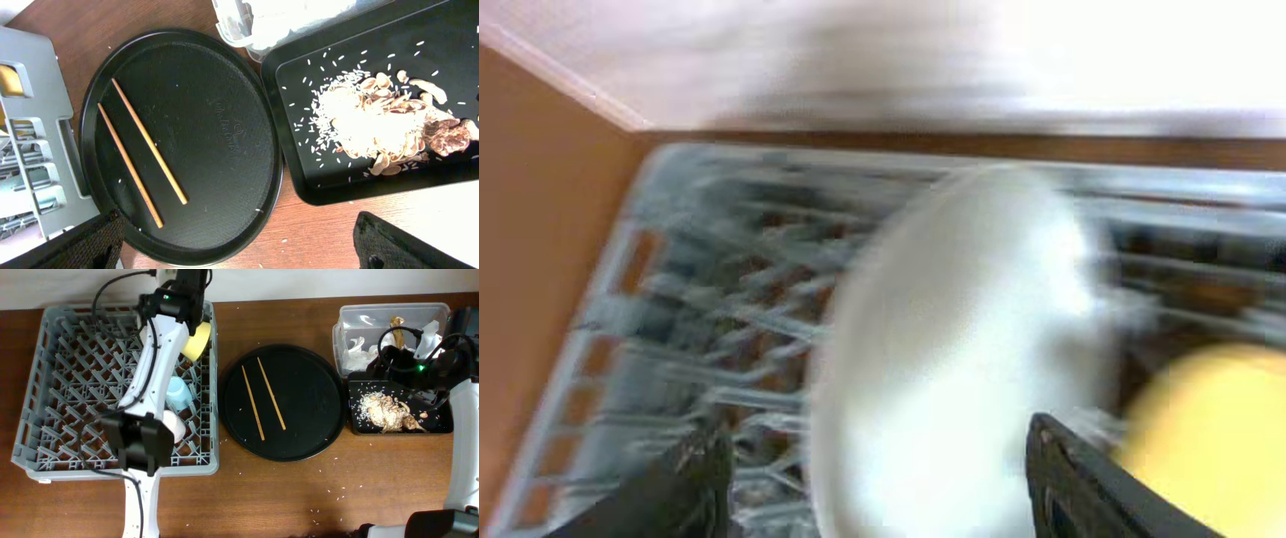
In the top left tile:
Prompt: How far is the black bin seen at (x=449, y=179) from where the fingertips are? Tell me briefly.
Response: The black bin seen at (x=449, y=179) is 260 mm away.

